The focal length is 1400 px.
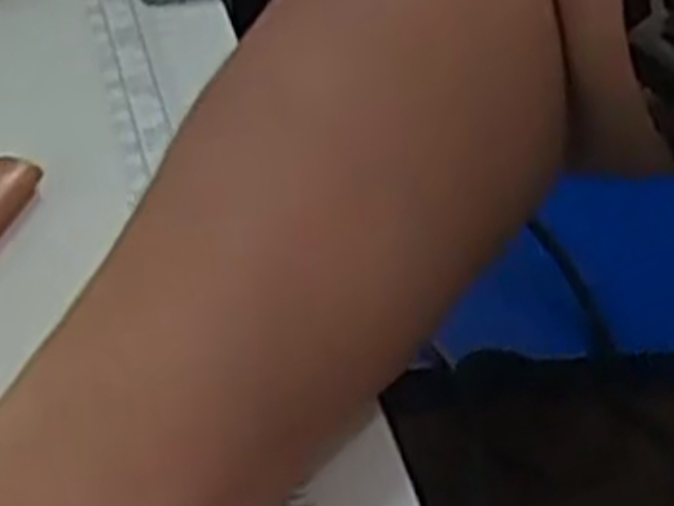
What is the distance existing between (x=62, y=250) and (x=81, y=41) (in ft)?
0.334

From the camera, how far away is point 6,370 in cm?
34.0

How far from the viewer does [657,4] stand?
31.6 centimetres

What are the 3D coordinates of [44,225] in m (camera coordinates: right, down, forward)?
(-0.077, -0.007, 0.368)

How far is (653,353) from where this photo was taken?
0.567 m

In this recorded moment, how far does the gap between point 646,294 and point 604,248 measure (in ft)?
0.127

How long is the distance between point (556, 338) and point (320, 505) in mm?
264

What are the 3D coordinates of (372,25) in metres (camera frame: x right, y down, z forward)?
(0.008, -0.051, 0.314)

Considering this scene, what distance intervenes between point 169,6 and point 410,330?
7.12 inches

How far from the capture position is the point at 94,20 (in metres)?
0.438

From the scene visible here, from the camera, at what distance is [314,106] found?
0.973ft

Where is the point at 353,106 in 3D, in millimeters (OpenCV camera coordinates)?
(3, -31, 299)

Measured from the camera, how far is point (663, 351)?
0.568 metres

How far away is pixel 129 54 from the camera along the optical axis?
1.394ft

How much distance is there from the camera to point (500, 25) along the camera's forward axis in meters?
0.334

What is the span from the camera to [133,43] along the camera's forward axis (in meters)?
0.430
